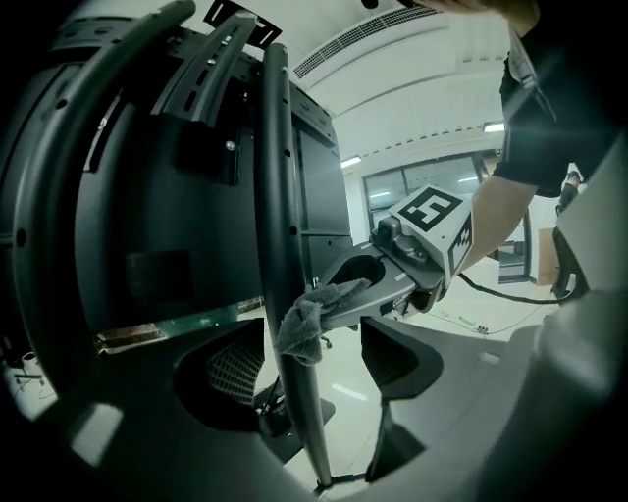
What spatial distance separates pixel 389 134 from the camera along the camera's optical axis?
215.4 cm

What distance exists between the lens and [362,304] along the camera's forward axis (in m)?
0.12

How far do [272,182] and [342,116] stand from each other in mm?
2455

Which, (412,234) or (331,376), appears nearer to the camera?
(412,234)

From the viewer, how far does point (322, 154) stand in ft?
1.51

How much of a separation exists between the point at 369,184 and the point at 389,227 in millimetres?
3884

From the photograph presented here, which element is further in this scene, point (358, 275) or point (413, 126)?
point (413, 126)

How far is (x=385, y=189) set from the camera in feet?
10.55

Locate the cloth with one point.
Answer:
(306,323)

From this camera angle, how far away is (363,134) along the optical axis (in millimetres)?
2187

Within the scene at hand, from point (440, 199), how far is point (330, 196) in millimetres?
382

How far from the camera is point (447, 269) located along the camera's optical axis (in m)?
0.10

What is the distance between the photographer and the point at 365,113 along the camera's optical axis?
165.3 centimetres

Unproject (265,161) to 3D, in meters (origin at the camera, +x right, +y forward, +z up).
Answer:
(-0.052, 0.147, 0.097)

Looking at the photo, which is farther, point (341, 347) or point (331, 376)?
point (341, 347)

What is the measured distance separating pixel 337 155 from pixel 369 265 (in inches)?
22.17

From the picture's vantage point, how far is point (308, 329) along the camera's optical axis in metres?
0.09

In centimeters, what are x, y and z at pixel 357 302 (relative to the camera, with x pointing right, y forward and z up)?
(3.9, 12.0, -4.7)
